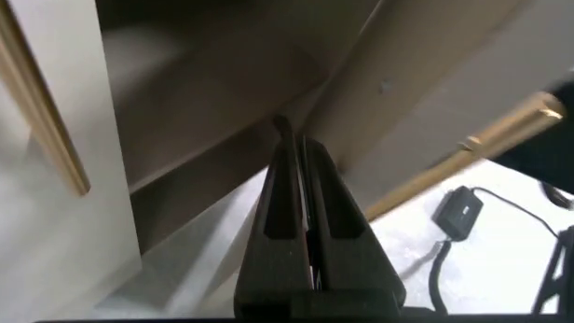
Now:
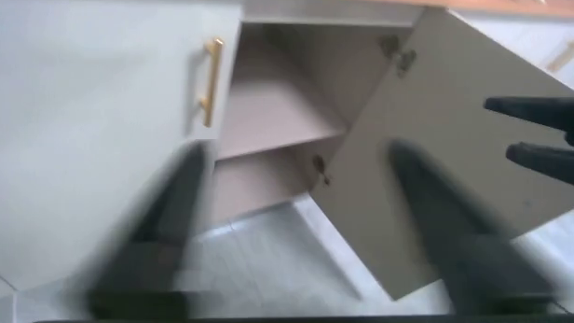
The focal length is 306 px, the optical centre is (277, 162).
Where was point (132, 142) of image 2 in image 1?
out of view
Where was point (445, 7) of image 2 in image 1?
out of view
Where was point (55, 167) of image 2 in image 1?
out of view
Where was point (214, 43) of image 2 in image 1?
out of view
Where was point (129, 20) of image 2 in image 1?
out of view
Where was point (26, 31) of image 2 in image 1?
out of view
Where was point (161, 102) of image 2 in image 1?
out of view
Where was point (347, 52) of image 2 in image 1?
out of view
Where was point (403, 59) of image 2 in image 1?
out of view
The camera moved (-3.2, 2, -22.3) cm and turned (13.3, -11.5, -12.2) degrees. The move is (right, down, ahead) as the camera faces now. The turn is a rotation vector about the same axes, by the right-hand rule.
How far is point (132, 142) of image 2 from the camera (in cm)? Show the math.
In image 1: out of view, so can't triangulate
Estimated depth: about 46.5 cm
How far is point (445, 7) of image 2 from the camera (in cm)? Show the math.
In image 1: out of view, so can't triangulate
Estimated depth: about 53.8 cm
